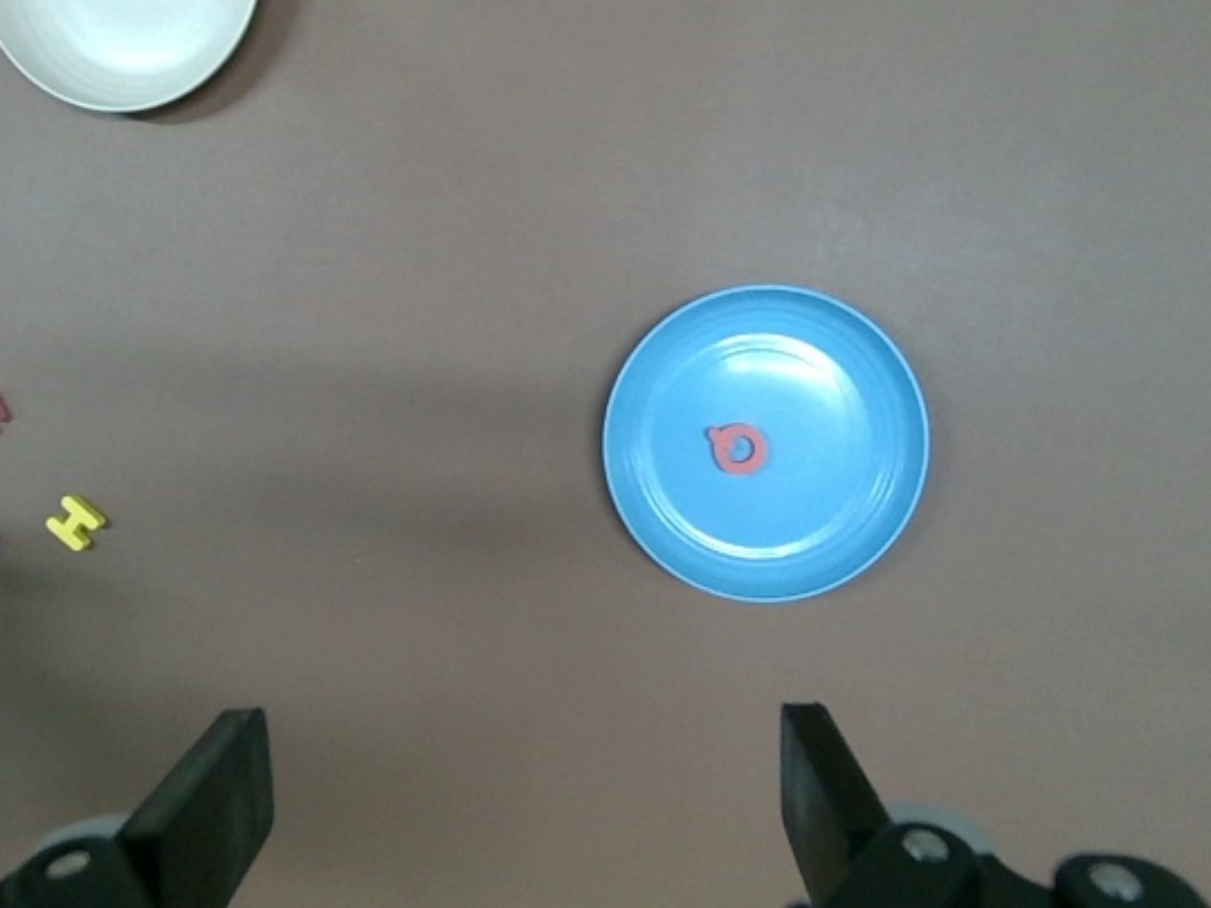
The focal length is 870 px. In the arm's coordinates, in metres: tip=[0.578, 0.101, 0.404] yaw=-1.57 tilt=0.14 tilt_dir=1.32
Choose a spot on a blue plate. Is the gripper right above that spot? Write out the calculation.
Blue plate: at (825, 398)
Spot straight below the gripper: (647, 443)
Error right in the image ~ 0.112 m
Error up in the image ~ 0.028 m
Image right, in the arm's axes = (cos(yaw), sin(yaw)) = (cos(-1.57), sin(-1.57)) = (0.001, -1.000)
Image up, in the arm's axes = (-sin(yaw), cos(yaw)) = (1.000, 0.001)
Move = error right * image right + error up * image up = 0.112 * (0.001, -1.000) + 0.028 * (1.000, 0.001) = (0.028, -0.112) m
Target = tip + move = (0.578, 0.101) + (0.028, -0.112) = (0.606, -0.011) m
Distance to move = sqrt(0.028**2 + (-0.112)**2) = 0.115 m
Lined up (within 0.02 m)? 0.115 >= 0.02, so no
